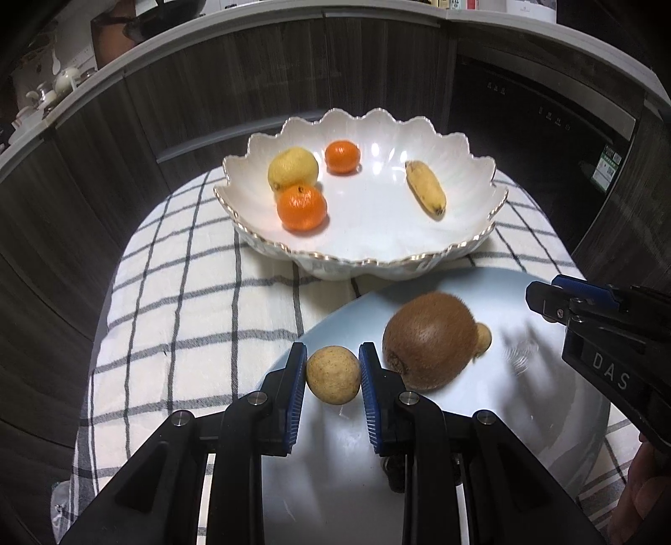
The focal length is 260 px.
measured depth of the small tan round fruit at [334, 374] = 103 mm.
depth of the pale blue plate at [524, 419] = 133 mm.
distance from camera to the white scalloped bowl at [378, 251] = 230 mm.
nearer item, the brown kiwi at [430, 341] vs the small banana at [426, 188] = The brown kiwi.
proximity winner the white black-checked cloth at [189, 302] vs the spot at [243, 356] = The spot at [243, 356].
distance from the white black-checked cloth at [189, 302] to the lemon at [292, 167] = 167 mm.
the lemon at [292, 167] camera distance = 240 mm.
